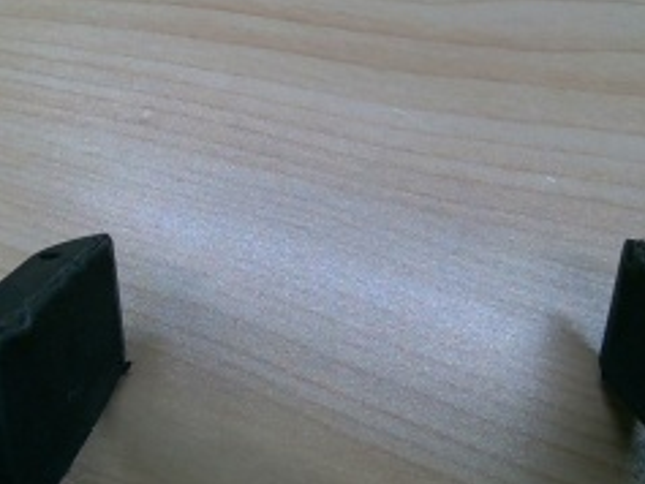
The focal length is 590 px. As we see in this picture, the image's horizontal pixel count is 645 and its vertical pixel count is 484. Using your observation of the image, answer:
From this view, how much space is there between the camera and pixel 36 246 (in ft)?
0.357

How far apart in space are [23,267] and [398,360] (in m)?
0.059

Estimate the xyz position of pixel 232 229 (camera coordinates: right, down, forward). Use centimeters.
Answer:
(-1.7, -0.2, 11.1)

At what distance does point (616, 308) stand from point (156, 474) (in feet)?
0.240

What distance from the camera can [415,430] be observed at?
9.4 cm

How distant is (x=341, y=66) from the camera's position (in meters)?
0.130

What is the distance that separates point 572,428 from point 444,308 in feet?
0.090

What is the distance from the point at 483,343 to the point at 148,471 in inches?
2.28

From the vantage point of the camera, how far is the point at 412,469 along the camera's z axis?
9.1cm

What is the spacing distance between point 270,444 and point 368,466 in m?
0.016

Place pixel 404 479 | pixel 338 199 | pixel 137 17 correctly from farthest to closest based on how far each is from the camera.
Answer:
1. pixel 137 17
2. pixel 338 199
3. pixel 404 479

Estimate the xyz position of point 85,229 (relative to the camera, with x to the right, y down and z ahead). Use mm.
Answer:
(-45, -2, 111)

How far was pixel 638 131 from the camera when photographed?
12.3 centimetres

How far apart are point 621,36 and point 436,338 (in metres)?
0.087

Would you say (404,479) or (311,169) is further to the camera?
(311,169)

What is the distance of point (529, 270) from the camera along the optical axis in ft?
0.351

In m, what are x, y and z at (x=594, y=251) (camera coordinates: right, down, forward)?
(0.050, 0.002, 0.109)

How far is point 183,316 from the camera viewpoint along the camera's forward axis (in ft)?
0.336

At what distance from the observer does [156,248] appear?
0.357ft

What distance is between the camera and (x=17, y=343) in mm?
61

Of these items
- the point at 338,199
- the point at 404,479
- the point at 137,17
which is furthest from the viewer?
the point at 137,17

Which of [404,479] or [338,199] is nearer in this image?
[404,479]

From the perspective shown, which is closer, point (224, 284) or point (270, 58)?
point (224, 284)
